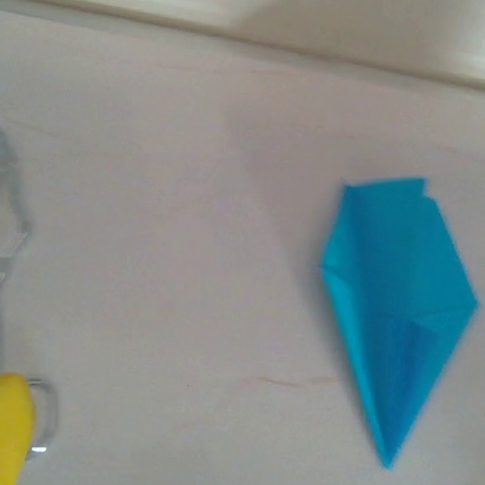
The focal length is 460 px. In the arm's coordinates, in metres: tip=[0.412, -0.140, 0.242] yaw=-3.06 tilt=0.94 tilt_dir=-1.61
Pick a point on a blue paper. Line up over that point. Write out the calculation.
Blue paper: pixel (400, 292)
Where the gripper would land: (203, 445)
Offset right in the picture ≈ 0.134 m
Offset up in the picture ≈ 0.097 m
Picture right, in the arm's axes = (cos(yaw), sin(yaw)) = (cos(-3.06), sin(-3.06)) = (-0.997, -0.082)
Picture up, in the arm's axes = (-sin(yaw), cos(yaw)) = (0.082, -0.997)
Move = offset right × picture right + offset up × picture up = 0.134 × (-0.997, -0.082) + 0.097 × (0.082, -0.997) = (-0.126, -0.108) m
New position = tip + move = (0.412, -0.140) + (-0.126, -0.108) = (0.286, -0.248) m
Distance to move = √((-0.126)² + (-0.108)²) = 0.166 m
Lined up before moving (within 0.02 m)? 0.166 ≥ 0.02, so no
